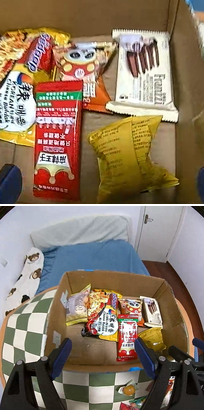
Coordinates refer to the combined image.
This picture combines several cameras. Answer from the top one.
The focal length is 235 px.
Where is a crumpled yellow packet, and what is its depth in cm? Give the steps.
Location: (128, 152)
Edges: (121, 120), (138, 194)
Size in the image = sqrt((138 - 121)**2 + (194 - 120)**2) = 76 px
Physical size ~ 8.1 cm
Depth = focal length * physical size / size in the image = 235 * 8.1 / 76 = 25.0 cm
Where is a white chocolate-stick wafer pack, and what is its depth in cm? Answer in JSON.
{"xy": [142, 73], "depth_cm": 27.7}
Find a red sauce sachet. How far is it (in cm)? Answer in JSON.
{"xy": [57, 140], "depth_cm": 26.2}
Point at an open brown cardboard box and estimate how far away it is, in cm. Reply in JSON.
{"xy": [189, 73], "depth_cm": 22.7}
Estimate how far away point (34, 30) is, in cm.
32.6
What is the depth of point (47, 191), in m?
0.253
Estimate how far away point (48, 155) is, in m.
0.260
